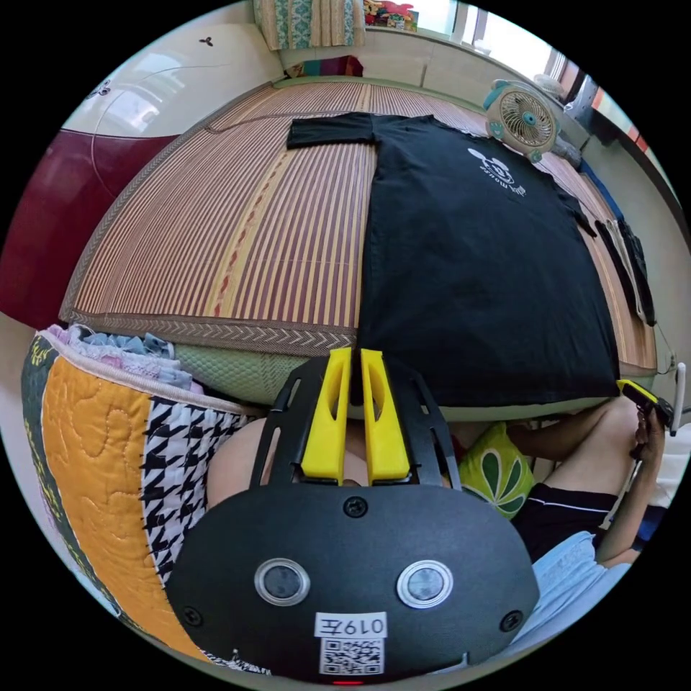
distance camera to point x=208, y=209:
291 mm.
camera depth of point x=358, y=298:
259 mm.
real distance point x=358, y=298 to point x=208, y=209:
370 mm.
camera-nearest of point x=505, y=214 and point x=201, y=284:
Point x=201, y=284.
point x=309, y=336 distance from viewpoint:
244 mm.
